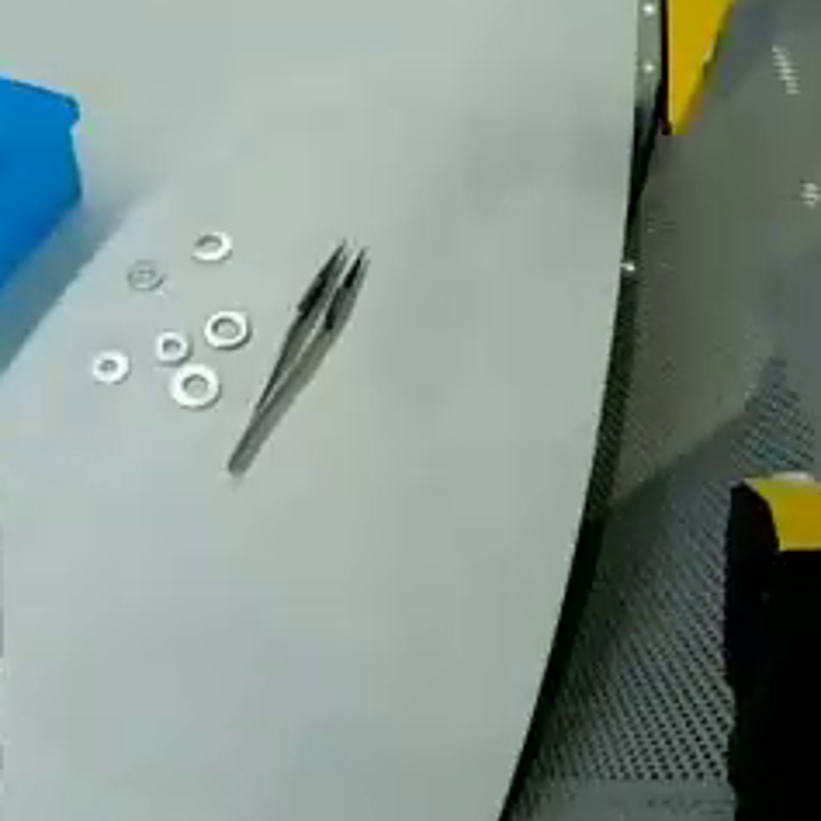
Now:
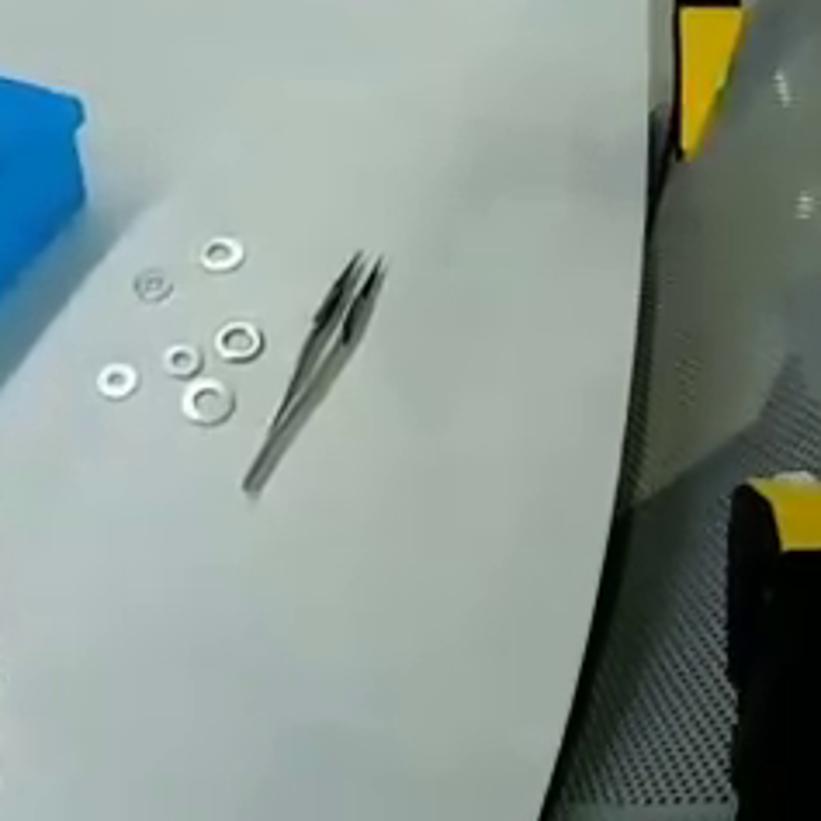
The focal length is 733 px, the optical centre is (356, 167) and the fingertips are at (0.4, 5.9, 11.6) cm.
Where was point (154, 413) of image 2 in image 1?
[144, 399]
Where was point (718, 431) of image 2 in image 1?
[698, 424]
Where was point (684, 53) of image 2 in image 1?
[670, 32]
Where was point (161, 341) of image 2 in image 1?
[152, 329]
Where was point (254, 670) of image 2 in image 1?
[237, 649]
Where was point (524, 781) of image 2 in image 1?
[496, 761]
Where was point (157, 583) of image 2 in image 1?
[146, 563]
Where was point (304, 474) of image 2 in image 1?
[289, 461]
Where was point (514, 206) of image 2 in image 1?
[497, 191]
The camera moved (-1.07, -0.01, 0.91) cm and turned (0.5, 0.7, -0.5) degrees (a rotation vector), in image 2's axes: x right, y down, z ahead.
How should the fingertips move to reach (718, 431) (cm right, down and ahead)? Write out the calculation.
In image 1: (698, 424)
Lens distortion: too large to triangulate
Estimated depth ≈ 27.0 cm
Right of the camera ≈ 15.4 cm
Down from the camera ≈ 11.2 cm
Offset = (right, down, depth) − fingertips = (15.4, 11.2, 27.0) − (0.4, 5.9, 11.6) = (15.0, 5.3, 15.4) cm
Between the fingers? no
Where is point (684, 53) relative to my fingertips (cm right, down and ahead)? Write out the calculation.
In image 1: (670, 32)
Lens distortion: too large to triangulate
Estimated depth ≈ 24.4 cm
Right of the camera ≈ 11.8 cm
Down from the camera ≈ -4.1 cm
Offset = (right, down, depth) − fingertips = (11.8, -4.1, 24.4) − (0.4, 5.9, 11.6) = (11.4, -10.0, 12.8) cm
Between the fingers? no
